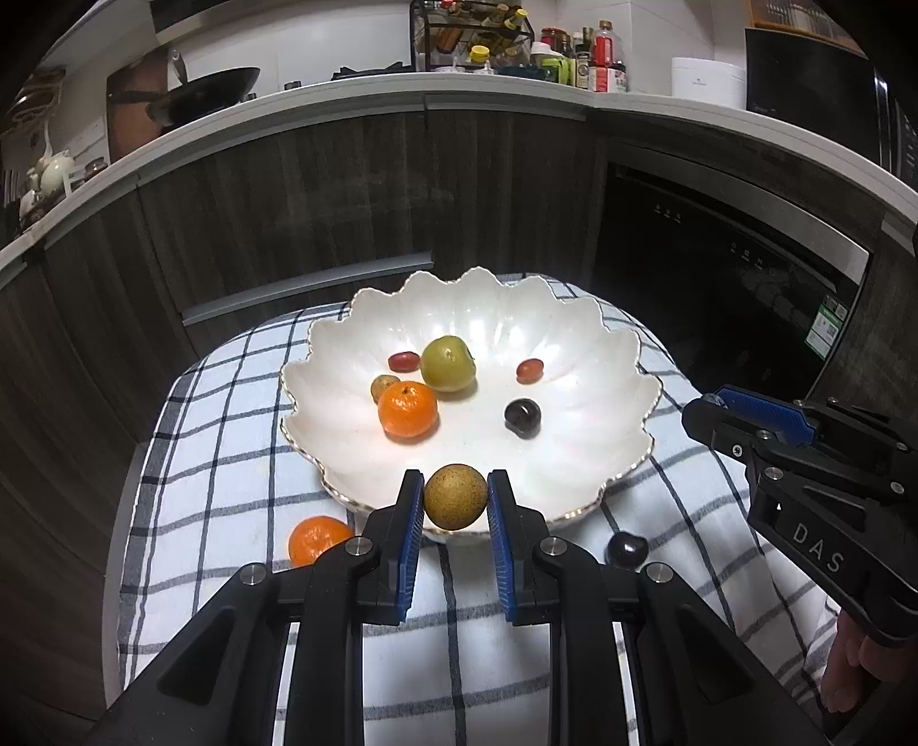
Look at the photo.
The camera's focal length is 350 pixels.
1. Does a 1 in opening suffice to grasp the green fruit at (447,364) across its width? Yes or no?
No
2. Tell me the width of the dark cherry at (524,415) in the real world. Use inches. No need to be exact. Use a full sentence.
The physical width of the dark cherry at (524,415) comes out to 1 in.
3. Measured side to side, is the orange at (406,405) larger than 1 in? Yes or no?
Yes
